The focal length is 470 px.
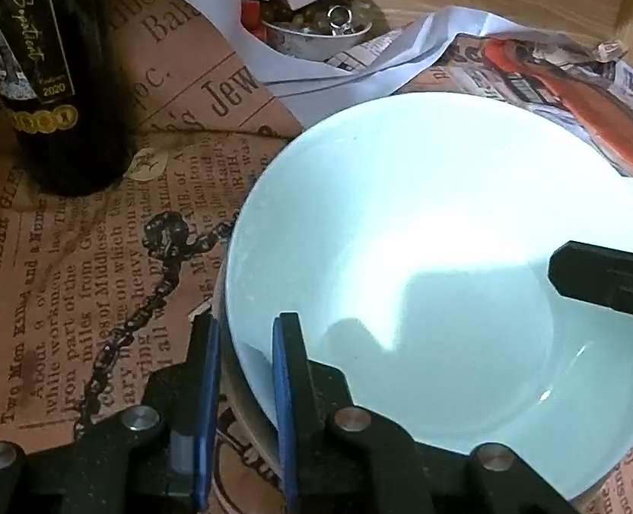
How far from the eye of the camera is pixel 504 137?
166mm

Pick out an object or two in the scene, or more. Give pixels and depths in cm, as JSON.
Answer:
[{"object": "pale green bowl", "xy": [448, 281], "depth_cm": 17.9}, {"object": "dark wine bottle", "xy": [37, 23], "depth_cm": 16.8}]

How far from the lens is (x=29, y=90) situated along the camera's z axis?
0.19 metres

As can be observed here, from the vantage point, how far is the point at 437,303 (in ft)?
0.58

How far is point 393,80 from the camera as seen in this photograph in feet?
1.21

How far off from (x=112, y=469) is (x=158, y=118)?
0.25m

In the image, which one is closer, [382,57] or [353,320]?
[353,320]

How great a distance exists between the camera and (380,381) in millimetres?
160

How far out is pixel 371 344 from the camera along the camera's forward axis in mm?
166

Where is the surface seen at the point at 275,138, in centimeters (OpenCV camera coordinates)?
(-2.5, -7.6, 29.3)

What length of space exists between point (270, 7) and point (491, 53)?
28.2 cm

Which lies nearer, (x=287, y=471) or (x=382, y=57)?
(x=287, y=471)

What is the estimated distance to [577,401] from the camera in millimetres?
142

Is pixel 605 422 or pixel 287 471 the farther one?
pixel 605 422

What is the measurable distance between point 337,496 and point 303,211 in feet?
0.35

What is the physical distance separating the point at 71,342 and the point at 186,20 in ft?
0.65

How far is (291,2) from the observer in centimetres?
34.0

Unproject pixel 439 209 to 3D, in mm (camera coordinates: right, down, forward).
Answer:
(50, -18, 183)
